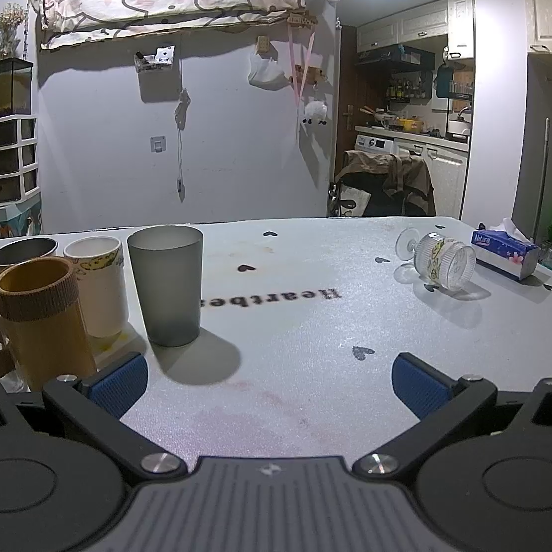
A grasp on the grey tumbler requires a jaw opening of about 6.5 centimetres.
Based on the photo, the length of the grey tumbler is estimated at 12.6 centimetres.
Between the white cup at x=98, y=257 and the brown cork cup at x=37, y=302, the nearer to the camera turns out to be the brown cork cup.
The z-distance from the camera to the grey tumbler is 33.3 centimetres.
